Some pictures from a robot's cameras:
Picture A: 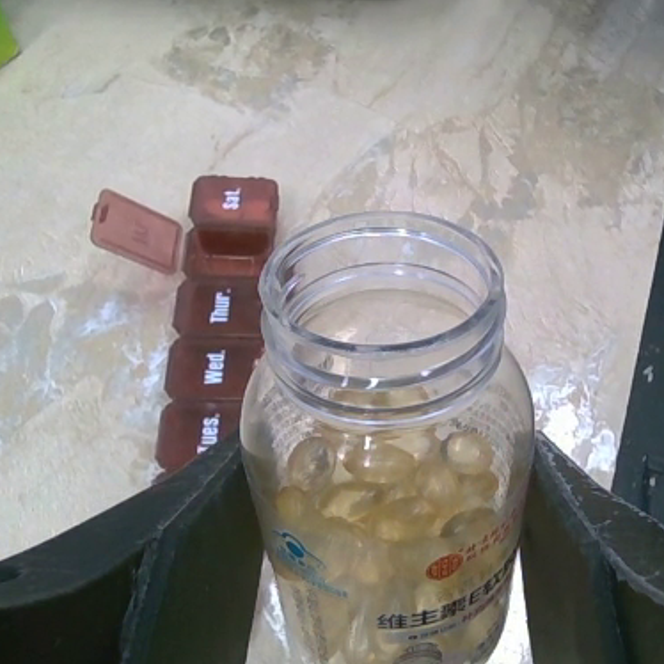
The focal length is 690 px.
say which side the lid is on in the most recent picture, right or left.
left
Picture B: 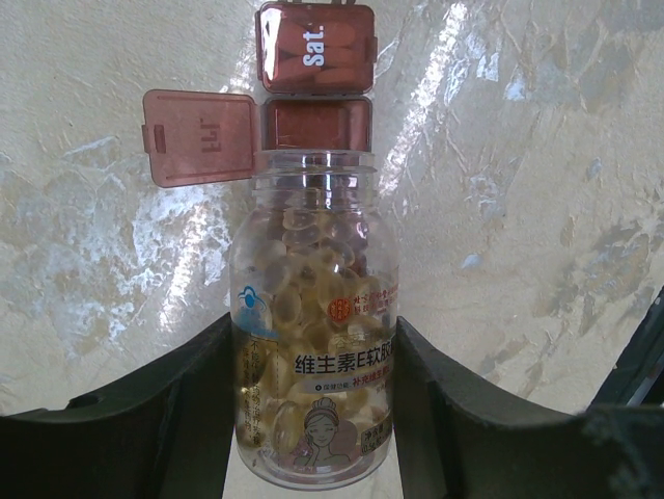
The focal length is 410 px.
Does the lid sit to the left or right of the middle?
left
